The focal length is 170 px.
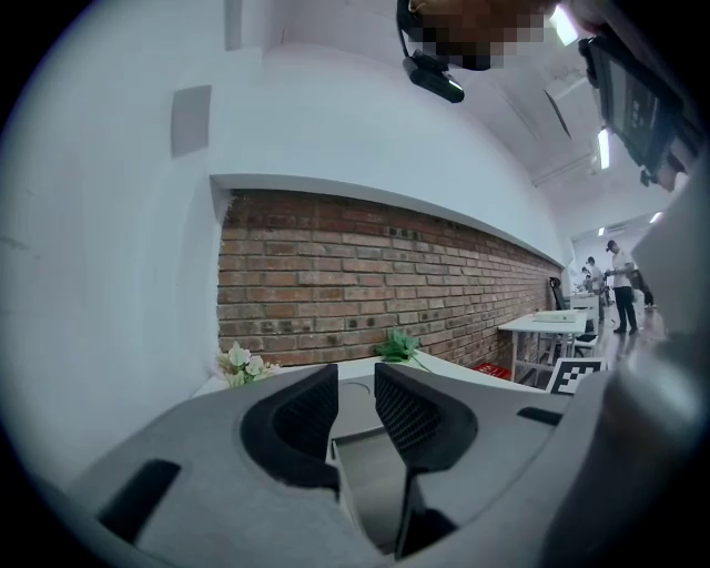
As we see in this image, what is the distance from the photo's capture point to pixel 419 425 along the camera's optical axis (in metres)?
0.062

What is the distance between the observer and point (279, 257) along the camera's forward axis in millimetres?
586

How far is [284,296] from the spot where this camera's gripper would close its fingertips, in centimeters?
53.8

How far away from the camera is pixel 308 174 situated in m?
0.501

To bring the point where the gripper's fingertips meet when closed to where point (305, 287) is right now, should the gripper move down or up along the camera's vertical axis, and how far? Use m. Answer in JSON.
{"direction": "up", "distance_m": 0.042}

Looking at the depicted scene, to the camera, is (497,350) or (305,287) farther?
(497,350)

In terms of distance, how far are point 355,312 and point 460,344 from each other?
0.686m

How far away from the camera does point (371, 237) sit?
72.2 cm

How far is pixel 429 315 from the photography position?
2.574 feet

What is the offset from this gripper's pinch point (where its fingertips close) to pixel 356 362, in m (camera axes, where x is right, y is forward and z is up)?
(-0.001, 0.499, -0.245)

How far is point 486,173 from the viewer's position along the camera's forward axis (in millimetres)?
963

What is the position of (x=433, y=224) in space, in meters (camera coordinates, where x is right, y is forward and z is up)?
(0.440, 0.860, 0.340)

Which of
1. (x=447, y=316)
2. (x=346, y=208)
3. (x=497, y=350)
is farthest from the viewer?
(x=497, y=350)

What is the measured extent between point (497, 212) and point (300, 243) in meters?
1.317

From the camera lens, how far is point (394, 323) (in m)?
0.715

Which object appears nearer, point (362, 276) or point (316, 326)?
point (316, 326)

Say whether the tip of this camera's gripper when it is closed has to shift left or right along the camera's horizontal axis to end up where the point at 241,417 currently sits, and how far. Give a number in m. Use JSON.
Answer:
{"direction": "left", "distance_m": 0.052}

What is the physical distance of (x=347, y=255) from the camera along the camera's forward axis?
678mm

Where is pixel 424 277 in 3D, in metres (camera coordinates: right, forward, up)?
(0.347, 0.798, 0.035)

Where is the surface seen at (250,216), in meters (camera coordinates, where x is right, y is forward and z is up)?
(-0.407, 0.561, 0.265)

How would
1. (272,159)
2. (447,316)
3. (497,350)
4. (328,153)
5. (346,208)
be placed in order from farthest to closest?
(497,350) → (447,316) → (346,208) → (328,153) → (272,159)

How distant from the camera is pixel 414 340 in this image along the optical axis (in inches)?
24.66

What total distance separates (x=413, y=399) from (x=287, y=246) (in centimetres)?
63.5

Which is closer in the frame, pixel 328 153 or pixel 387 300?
pixel 328 153

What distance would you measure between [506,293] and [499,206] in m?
0.689

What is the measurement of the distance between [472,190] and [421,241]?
0.522 meters

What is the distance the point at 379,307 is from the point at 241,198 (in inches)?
28.94
